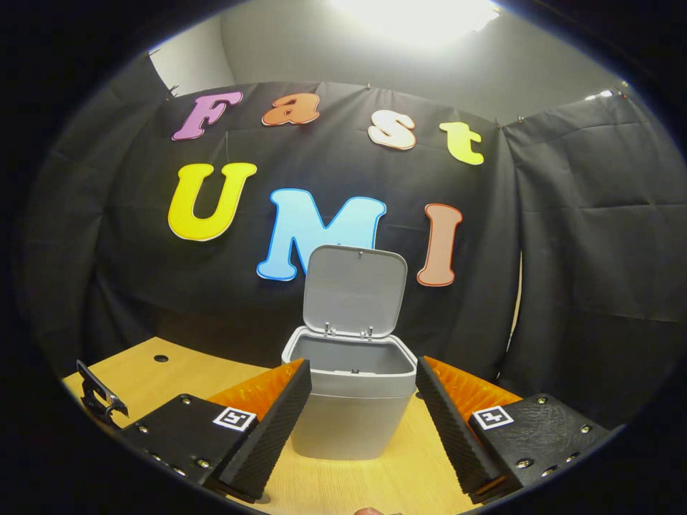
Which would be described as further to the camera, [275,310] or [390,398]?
[275,310]

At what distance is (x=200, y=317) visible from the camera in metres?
0.643

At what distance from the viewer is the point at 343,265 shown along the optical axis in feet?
1.445

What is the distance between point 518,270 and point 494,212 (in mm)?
277

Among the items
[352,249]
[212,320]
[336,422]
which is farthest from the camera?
[212,320]

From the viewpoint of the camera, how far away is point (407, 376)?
26.2cm

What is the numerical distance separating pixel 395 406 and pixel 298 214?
598 mm

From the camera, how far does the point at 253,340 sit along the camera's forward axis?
2.172 feet

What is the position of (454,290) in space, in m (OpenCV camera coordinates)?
(0.391, 0.130, 0.732)

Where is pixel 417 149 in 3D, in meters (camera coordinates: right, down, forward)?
(0.271, -0.469, 0.744)

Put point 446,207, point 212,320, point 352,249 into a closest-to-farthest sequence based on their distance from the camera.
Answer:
point 352,249 < point 212,320 < point 446,207

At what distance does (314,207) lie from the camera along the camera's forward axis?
668mm

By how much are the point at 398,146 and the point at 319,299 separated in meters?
0.679

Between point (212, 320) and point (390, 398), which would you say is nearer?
point (390, 398)

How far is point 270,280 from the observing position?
0.653 meters

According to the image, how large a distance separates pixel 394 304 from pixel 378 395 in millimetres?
230

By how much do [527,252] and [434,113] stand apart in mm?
798

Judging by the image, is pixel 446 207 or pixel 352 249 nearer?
pixel 352 249

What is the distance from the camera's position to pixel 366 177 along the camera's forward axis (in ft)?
2.306

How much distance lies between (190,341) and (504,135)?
1.734 m

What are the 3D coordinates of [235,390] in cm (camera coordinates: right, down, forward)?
(-6.3, 8.3, 9.6)

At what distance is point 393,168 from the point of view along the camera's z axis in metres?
0.719

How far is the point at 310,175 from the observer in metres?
0.685
